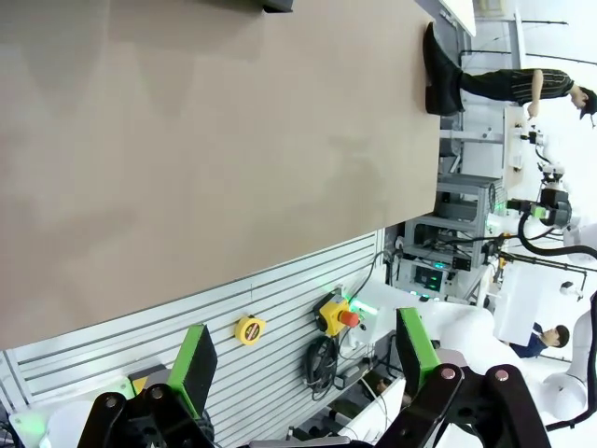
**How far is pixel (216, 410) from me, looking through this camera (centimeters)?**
67.0 cm.

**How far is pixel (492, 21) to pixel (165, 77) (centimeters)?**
427.4 cm.

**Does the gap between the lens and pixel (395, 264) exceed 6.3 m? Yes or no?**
No.

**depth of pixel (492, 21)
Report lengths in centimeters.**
300.5 cm.

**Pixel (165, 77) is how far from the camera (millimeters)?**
340 mm.

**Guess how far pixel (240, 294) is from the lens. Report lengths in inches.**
26.3 in.

